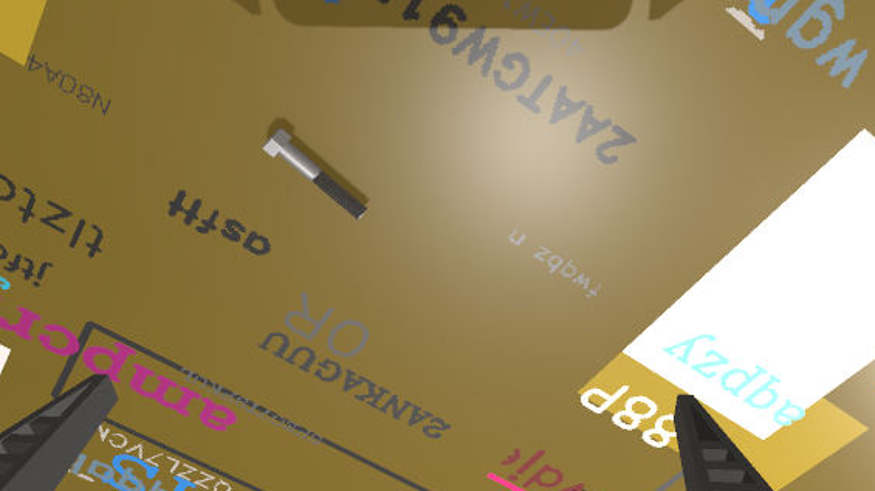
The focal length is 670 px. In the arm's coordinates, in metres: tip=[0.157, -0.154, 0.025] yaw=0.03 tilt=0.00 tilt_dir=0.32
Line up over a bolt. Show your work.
Bolt: pixel (312, 172)
Where the gripper would land: (460, 154)
Offset right in the image ~ -0.043 m
Offset up in the image ~ -0.004 m
Image right, in the arm's axes = (cos(yaw), sin(yaw)) = (cos(0.03), sin(0.03)) = (1.000, 0.030)
Image up, in the arm's axes = (-sin(yaw), cos(yaw)) = (-0.030, 1.000)
Move = offset right * image right + offset up * image up = -0.043 * (1.000, 0.030) + (-0.004) * (-0.030, 1.000) = (-0.043, -0.005) m
Target = tip + move = (0.157, -0.154) + (-0.043, -0.005) = (0.114, -0.159) m
Length of the move = sqrt((-0.043)**2 + (-0.005)**2) = 0.043 m
Already lined up (within 0.02 m)? 0.043 >= 0.02, so no
